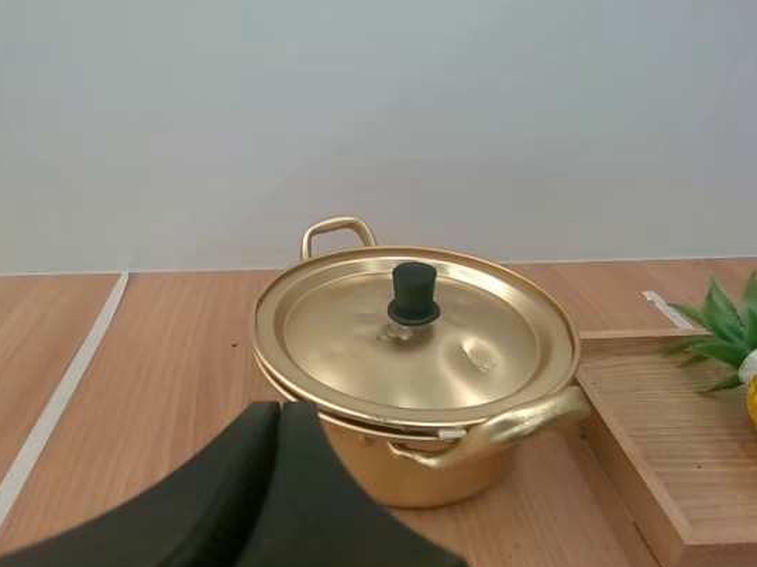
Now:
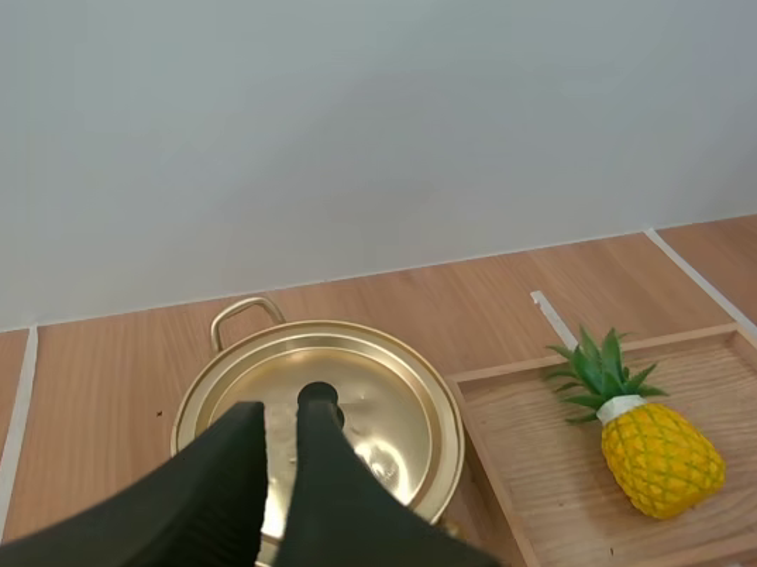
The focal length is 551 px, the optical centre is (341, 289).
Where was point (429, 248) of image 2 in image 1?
[528, 242]
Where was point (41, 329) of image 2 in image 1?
[132, 274]
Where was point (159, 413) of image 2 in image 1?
[234, 345]
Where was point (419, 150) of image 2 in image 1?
[525, 122]
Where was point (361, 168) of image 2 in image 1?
[465, 136]
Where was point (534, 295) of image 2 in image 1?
[647, 294]
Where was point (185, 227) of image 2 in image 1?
[286, 181]
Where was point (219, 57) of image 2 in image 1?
[343, 0]
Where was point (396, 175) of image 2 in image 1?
[500, 149]
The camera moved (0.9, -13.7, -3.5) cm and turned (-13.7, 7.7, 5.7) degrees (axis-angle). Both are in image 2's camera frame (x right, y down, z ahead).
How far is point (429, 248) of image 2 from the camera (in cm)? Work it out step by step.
Same point in image 1: (528, 242)
Lens distortion: small
With the camera's turn undone = (528, 242) rotated by (13.7, -7.7, -5.7) degrees = (444, 93)
Disparity in y = 93 - 248 = -155 px
Pixels from centre = 93 - 289 = -196 px
Depth = (focal length × move down - pixels from centre × move ahead) / disparity = (551 × (-13.7) - (-196) × (-3.5)) / (-155) = (-7548.7 - 686) / (-155) = -8234.7 / (-155) = 53.1 cm
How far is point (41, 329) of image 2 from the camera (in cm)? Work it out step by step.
Same point in image 1: (132, 274)
Lens distortion: small
With the camera's turn undone = (132, 274) rotated by (13.7, -7.7, -5.7) degrees = (26, 161)
Disparity in y = 161 - 329 = -168 px
Pixels from centre = 161 - 289 = -128 px
Depth = (focal length × move down - pixels from centre × move ahead) / disparity = (551 × (-13.7) - (-128) × (-3.5)) / (-168) = (-7548.7 - 448) / (-168) = -7996.7 / (-168) = 47.6 cm
